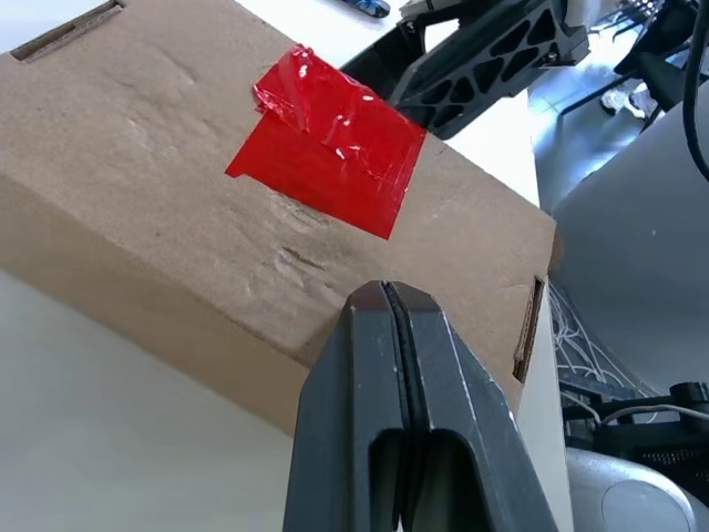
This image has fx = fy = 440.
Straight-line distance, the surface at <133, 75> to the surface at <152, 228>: 2.0 in.
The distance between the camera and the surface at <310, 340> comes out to 3.9 in.
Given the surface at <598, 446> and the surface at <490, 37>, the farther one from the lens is the surface at <598, 446>.
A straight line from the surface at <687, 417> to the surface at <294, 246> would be 17.7 in long.
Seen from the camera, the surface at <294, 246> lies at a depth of 4.4 in.
